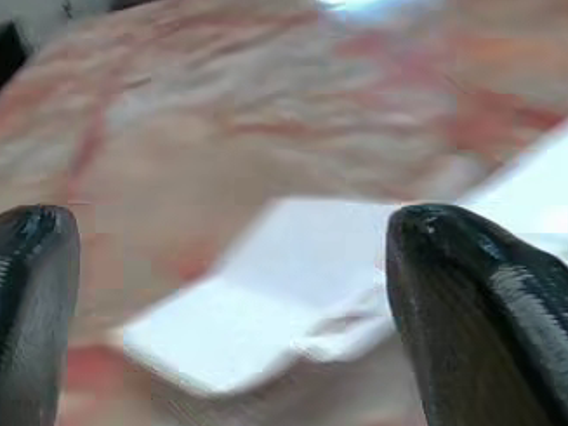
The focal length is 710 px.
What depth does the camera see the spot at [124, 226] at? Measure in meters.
0.398 m.
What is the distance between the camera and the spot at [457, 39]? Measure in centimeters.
54.4 cm.
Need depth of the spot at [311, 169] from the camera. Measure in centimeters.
41.0 cm.
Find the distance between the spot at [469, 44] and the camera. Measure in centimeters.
53.1 cm.
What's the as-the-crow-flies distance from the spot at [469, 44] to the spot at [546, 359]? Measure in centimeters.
49.6 cm.
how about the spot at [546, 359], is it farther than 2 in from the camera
Yep.
